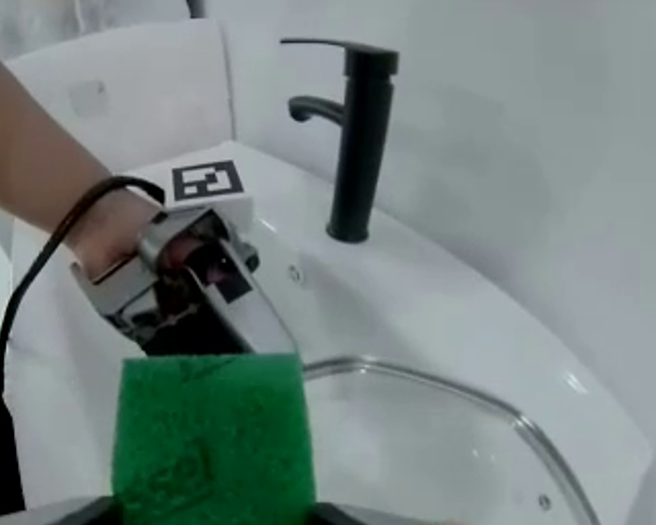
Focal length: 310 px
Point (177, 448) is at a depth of 0.072 m.
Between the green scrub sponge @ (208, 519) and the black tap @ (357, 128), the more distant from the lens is the black tap.
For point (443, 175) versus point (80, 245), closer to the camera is point (80, 245).
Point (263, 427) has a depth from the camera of 0.084 m.
